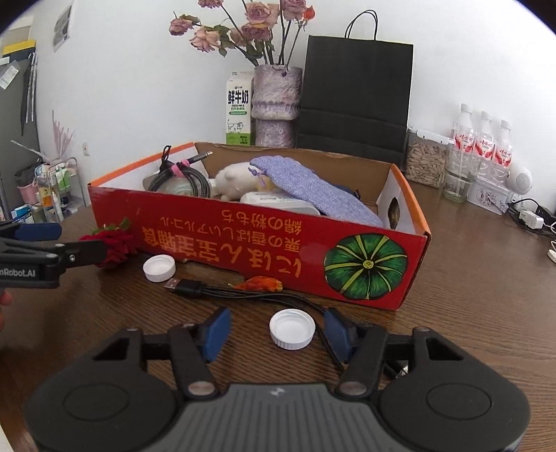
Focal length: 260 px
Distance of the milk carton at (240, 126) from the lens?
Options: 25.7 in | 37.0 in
25.7 in
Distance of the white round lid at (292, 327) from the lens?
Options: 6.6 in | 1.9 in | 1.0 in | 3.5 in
6.6 in
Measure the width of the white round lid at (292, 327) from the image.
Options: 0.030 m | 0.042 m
0.030 m
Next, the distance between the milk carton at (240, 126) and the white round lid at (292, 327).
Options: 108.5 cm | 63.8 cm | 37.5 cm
63.8 cm
